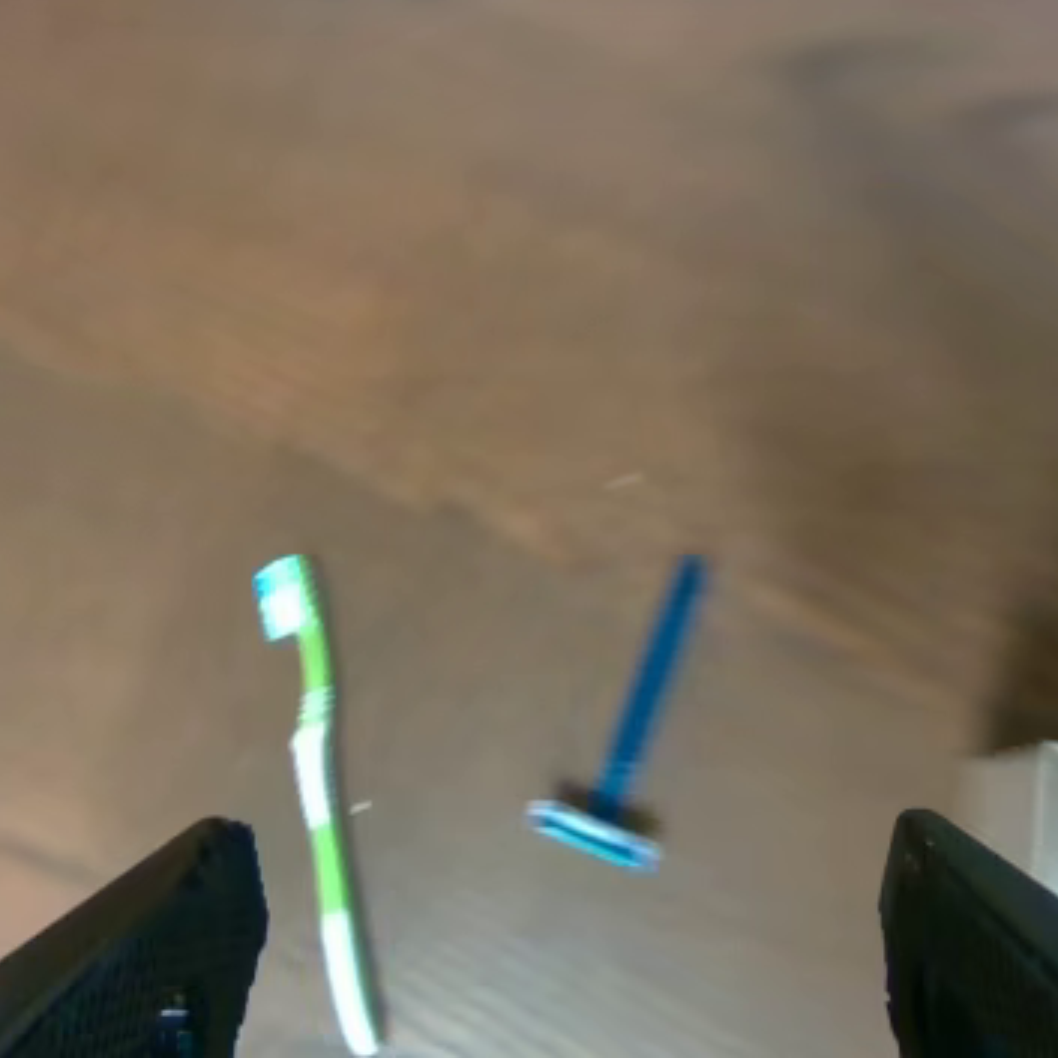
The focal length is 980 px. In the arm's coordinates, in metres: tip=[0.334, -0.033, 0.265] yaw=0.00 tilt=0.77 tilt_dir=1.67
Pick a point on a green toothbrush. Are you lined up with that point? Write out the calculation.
Green toothbrush: at (283, 582)
Spot straight below the gripper: (612, 841)
Offset right in the picture ≈ -0.136 m
Offset up in the picture ≈ 0.102 m
Picture right, in the arm's axes = (cos(yaw), sin(yaw)) = (cos(0.00), sin(0.00)) = (1.000, 0.000)
Picture up, in the arm's axes = (-sin(yaw), cos(yaw)) = (0.000, 1.000)
Move = offset right * picture right + offset up * picture up = -0.136 * (1.000, 0.000) + 0.102 * (0.000, 1.000) = (-0.136, 0.102) m
Target = tip + move = (0.334, -0.033) + (-0.136, 0.102) = (0.198, 0.069) m
Length of the move = sqrt((-0.136)^2 + 0.102^2) = 0.170 m
Lined up (within 0.02 m)? 0.170 >= 0.02, so no
